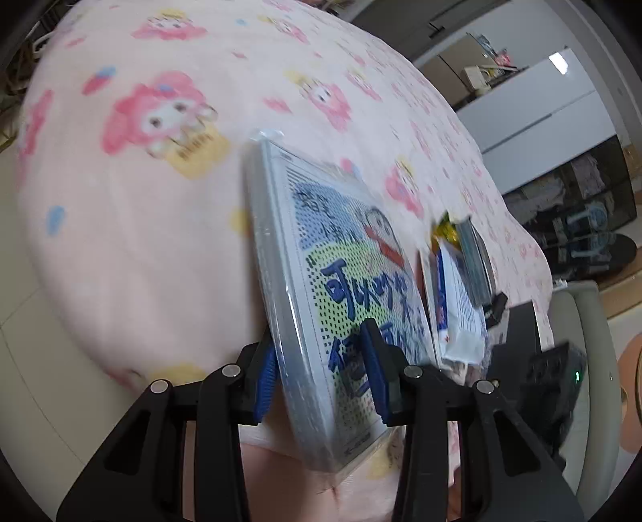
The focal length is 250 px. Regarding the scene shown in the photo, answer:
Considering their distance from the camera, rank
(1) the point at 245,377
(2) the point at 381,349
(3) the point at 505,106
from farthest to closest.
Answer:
1. (3) the point at 505,106
2. (2) the point at 381,349
3. (1) the point at 245,377

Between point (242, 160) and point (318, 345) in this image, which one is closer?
point (318, 345)

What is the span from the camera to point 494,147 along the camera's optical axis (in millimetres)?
1429

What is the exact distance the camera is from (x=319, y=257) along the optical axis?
0.13m

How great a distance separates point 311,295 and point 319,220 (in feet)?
0.15

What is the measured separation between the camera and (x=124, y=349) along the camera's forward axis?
0.08 m

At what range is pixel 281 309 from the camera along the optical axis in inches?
4.24

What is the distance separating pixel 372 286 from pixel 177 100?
0.19 metres

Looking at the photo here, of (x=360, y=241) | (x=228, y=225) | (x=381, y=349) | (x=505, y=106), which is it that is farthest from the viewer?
(x=505, y=106)

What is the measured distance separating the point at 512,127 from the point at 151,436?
2226 mm

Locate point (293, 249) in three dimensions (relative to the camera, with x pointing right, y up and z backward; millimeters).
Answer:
(-12, 5, -116)

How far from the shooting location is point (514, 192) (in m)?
1.54

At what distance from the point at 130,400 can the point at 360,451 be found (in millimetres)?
118

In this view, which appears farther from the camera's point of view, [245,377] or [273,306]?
[273,306]

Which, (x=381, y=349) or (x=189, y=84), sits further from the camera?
(x=189, y=84)

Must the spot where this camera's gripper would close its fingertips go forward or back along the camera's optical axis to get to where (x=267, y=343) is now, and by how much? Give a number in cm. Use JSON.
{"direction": "back", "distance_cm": 2.5}

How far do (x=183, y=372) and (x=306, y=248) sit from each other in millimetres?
87

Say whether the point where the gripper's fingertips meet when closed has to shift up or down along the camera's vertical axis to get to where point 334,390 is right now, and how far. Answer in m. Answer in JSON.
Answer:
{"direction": "down", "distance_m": 0.025}

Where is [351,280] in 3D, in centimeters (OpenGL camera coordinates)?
(1.7, -1.2, -13.6)

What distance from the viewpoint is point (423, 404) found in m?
0.06

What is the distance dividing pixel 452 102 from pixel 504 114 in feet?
1.54

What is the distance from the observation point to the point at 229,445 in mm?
49

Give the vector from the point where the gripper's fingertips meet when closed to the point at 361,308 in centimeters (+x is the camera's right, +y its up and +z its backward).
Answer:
(2.3, 0.8, -0.5)

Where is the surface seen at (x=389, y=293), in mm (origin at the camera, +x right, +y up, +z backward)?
(46, -22, -159)

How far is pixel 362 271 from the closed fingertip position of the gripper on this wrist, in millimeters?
41

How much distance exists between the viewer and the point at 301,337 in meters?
0.10

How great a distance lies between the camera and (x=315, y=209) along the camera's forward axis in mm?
140
